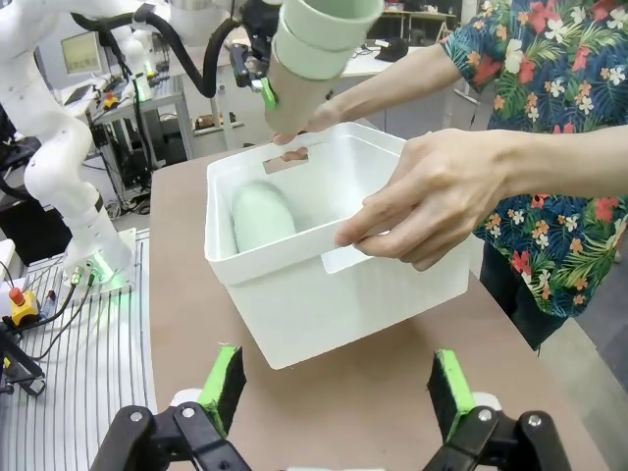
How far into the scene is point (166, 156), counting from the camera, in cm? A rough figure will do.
262cm

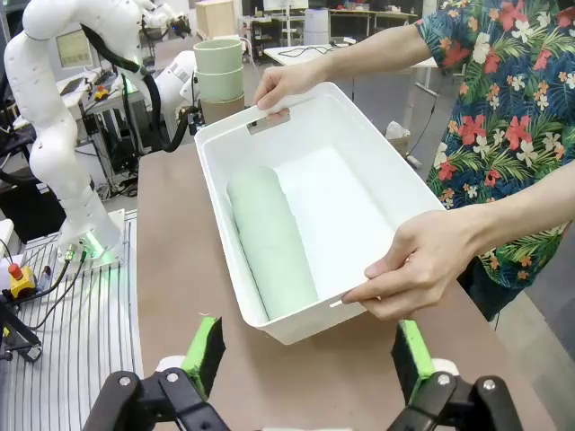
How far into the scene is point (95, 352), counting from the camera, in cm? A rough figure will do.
63cm

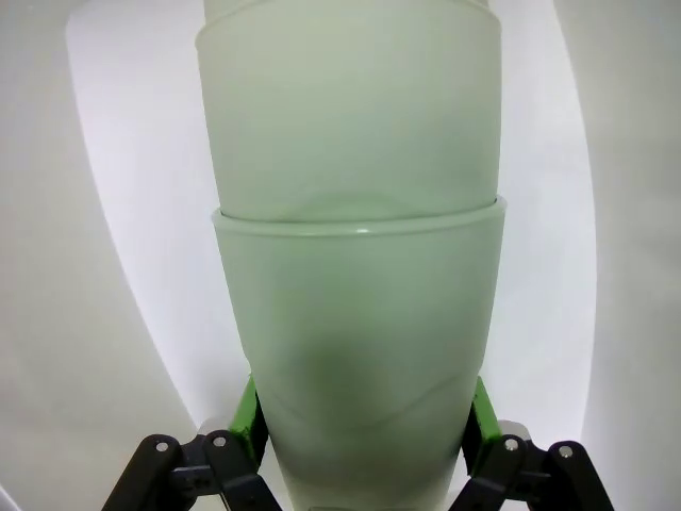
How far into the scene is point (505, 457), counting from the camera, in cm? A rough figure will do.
8cm

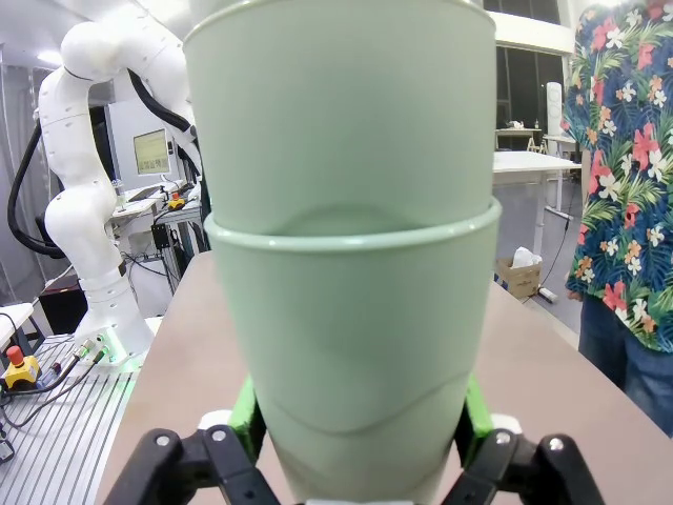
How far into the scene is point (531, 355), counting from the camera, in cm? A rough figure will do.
44cm

